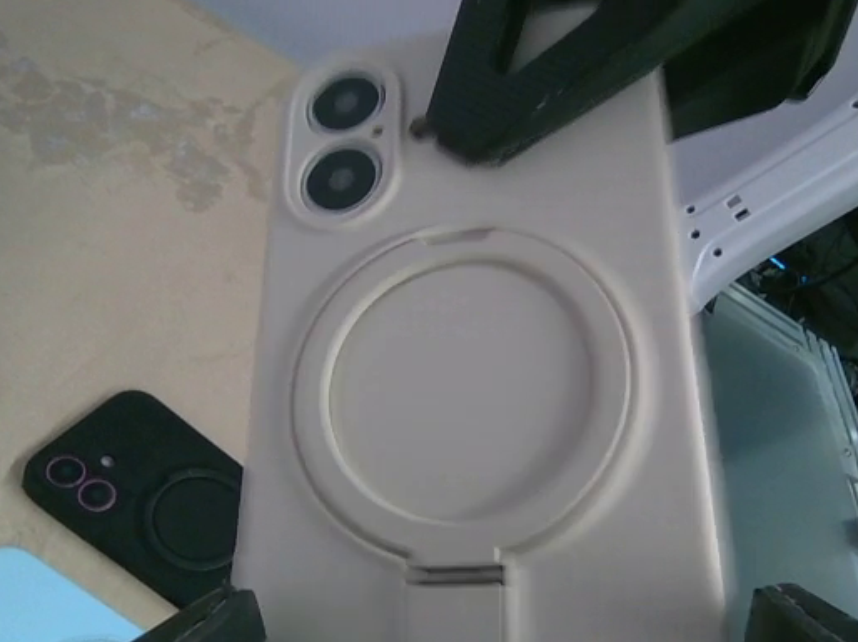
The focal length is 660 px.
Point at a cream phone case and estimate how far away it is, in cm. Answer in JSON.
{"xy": [479, 546], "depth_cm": 9.4}
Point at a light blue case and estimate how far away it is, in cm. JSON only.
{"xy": [34, 629], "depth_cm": 27.1}
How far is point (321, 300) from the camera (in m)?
0.115
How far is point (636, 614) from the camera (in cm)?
8.8
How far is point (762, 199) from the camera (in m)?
0.386
